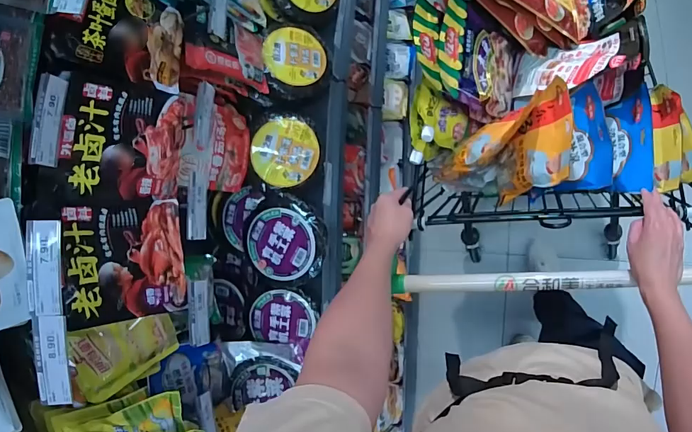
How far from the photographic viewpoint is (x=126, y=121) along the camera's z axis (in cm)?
55.3

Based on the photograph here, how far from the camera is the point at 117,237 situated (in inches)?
21.45

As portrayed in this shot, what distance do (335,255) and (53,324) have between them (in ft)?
2.295

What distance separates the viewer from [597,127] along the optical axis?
0.591 metres

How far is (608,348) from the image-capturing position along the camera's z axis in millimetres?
550

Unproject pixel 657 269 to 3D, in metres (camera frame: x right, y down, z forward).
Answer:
(0.406, 0.063, 0.462)

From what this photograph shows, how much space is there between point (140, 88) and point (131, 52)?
6.0 cm

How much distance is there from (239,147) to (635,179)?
76.3 cm

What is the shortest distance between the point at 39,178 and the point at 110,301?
192mm

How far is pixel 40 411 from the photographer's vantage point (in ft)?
1.596

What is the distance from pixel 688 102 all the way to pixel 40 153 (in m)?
1.856

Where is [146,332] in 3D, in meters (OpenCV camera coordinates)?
(-0.312, 0.169, 0.603)

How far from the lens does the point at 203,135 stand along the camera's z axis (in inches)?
25.22

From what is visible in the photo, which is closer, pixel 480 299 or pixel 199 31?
pixel 199 31

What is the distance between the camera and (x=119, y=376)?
57.6 cm

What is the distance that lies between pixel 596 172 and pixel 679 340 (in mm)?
309

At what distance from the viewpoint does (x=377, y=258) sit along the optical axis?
1.892 feet

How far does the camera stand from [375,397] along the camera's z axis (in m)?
0.368

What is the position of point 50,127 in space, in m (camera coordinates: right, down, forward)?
(-0.335, -0.106, 0.399)
